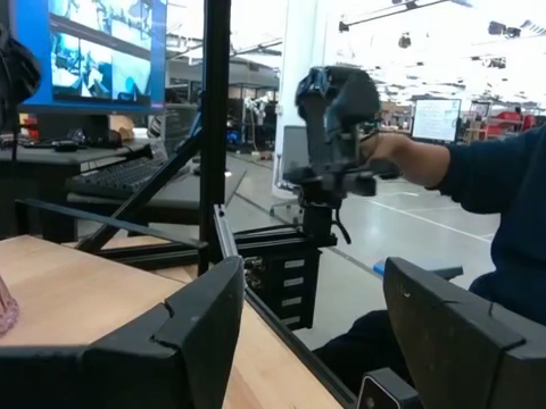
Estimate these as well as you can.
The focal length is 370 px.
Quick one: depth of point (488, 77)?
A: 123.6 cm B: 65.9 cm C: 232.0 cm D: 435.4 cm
D
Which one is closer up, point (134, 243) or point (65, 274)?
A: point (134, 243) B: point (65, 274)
B
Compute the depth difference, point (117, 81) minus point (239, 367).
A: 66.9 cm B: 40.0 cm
A
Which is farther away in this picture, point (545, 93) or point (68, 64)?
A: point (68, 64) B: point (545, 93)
B
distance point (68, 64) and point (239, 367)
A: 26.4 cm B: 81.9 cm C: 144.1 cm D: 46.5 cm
B
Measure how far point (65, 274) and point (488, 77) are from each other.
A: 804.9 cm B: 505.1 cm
B
